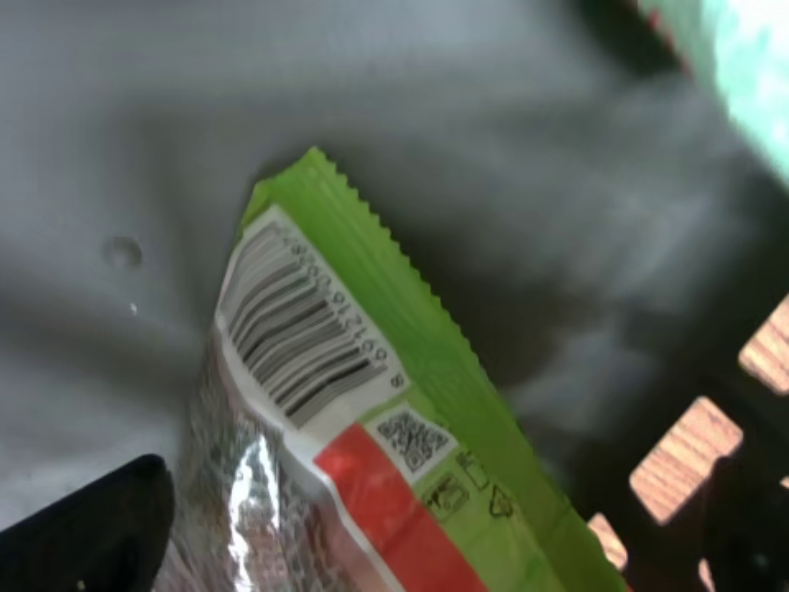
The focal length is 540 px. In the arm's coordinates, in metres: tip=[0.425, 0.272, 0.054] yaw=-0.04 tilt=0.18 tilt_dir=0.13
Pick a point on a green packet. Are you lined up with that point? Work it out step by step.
Green packet: at (349, 362)
Where the gripper would land: (402, 391)
Error right in the picture ≈ -0.012 m
Error up in the picture ≈ 0.030 m
Picture right, in the arm's axes = (cos(yaw), sin(yaw)) = (cos(-0.04), sin(-0.04)) = (0.999, -0.040)
Picture up, in the arm's axes = (-sin(yaw), cos(yaw)) = (0.040, 0.999)
Move = error right × picture right + error up × picture up = -0.012 × (0.999, -0.040) + 0.030 × (0.040, 0.999) = (-0.011, 0.030) m
Target = tip + move = (0.425, 0.272) + (-0.011, 0.030) = (0.414, 0.302) m
Distance to move = √((-0.011)² + 0.030²) = 0.032 m
Lined up (within 0.02 m)? 0.032 ≥ 0.02, so no
